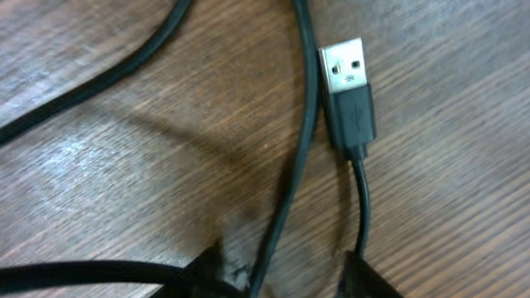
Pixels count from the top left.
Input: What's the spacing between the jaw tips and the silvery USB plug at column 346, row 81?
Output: The silvery USB plug at column 346, row 81 lies roughly 6.1 centimetres from the fingertips.
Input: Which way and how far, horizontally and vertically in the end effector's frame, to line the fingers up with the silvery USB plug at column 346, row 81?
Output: In gripper coordinates, pointing the fingers straight at the silvery USB plug at column 346, row 81 calls for a shift of 1.9 centimetres to the right and 5.6 centimetres up.
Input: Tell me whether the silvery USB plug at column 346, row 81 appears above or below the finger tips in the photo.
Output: In the photo, the silvery USB plug at column 346, row 81 is above the finger tips.
